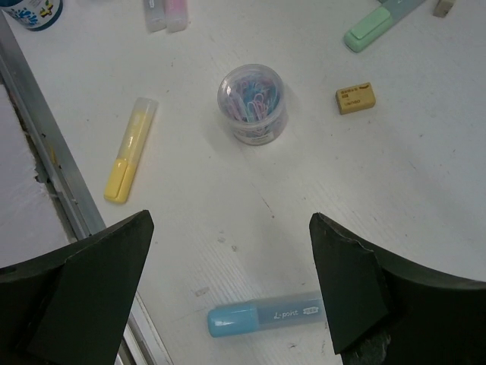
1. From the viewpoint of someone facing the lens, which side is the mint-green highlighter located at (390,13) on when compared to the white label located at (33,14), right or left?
Left
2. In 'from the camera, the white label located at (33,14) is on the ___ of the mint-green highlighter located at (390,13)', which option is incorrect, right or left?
Right
